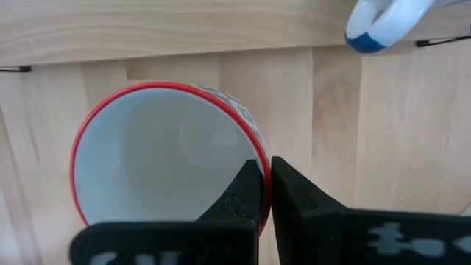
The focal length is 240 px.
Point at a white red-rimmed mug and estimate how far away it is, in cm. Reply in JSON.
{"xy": [169, 138], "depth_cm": 12.1}
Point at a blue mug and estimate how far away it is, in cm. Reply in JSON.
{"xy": [383, 19], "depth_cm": 11.3}
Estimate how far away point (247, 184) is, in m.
0.078
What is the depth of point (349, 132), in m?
0.240
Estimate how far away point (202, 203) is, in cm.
12.3
